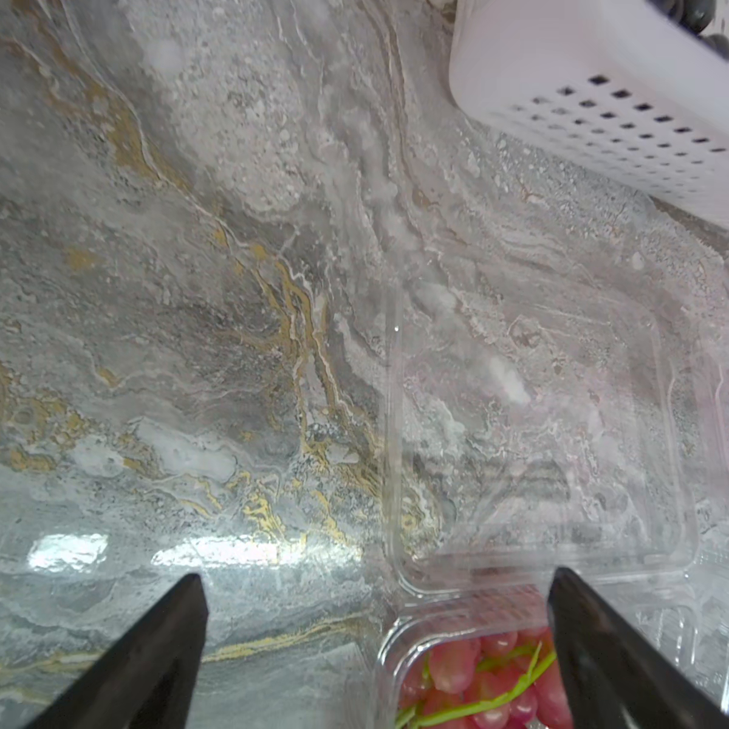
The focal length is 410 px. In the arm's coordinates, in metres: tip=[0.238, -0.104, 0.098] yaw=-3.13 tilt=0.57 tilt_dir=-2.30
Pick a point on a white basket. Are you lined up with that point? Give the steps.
White basket: pixel (588, 77)
Where the gripper would land: (298, 472)
Offset right in the picture ≈ 0.077 m
Offset up in the picture ≈ 0.131 m
Picture right, in the arm's axes = (cos(yaw), sin(yaw)) = (cos(-3.13), sin(-3.13)) = (-1.000, -0.012)
Picture up, in the arm's axes = (-sin(yaw), cos(yaw)) = (0.012, -1.000)
Move = offset right × picture right + offset up × picture up = 0.077 × (-1.000, -0.012) + 0.131 × (0.012, -1.000) = (-0.075, -0.132) m
Goal = tip + move = (0.238, -0.104) + (-0.075, -0.132) = (0.163, -0.236) m
Length of the move = √((-0.075)² + (-0.132)²) = 0.152 m
Lined up (within 0.02 m)? 0.152 ≥ 0.02, so no
